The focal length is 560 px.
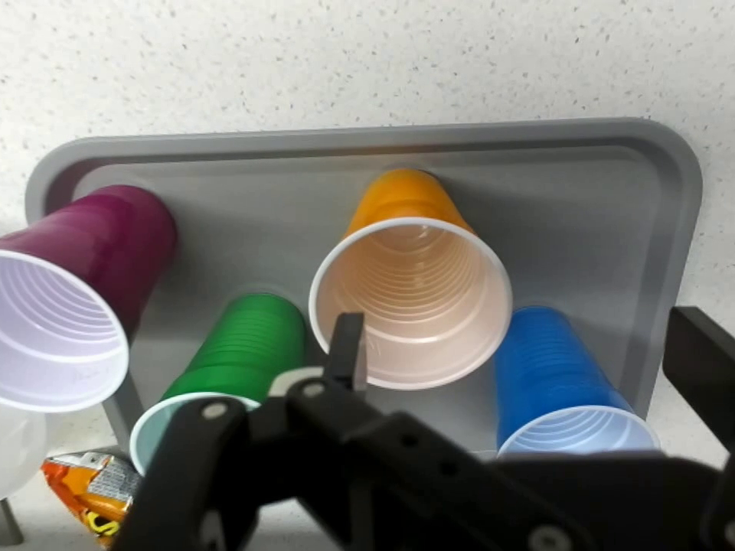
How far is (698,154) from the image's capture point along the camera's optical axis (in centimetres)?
33.3

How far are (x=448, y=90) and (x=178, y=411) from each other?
0.863ft

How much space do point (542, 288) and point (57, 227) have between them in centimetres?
29.3

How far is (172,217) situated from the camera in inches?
14.46

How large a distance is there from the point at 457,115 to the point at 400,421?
26.7 centimetres

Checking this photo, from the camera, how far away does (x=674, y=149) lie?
0.32 m

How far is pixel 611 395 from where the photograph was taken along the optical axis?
298 millimetres

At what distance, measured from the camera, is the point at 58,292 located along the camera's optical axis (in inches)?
12.82

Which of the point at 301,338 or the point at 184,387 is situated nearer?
the point at 184,387

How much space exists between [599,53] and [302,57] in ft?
0.55

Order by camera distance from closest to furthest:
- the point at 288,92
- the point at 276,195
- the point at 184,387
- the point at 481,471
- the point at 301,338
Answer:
the point at 481,471 → the point at 184,387 → the point at 288,92 → the point at 276,195 → the point at 301,338

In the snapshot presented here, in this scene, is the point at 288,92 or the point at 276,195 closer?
the point at 288,92

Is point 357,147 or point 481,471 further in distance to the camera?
point 357,147

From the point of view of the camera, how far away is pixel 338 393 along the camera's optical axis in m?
0.11

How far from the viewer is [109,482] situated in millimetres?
440

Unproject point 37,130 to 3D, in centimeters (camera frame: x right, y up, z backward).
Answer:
(-19.3, 8.5, -34.4)

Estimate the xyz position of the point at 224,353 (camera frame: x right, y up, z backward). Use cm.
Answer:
(-8.1, -4.4, -32.6)

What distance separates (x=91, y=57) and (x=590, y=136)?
28.7 centimetres

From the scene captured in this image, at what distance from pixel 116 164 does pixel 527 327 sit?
280mm

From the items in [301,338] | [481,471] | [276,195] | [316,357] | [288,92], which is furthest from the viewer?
[316,357]

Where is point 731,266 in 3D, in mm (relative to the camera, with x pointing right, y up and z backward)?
(255, 6, -373)

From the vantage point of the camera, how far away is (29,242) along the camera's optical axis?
0.26m

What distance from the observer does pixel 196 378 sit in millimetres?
306
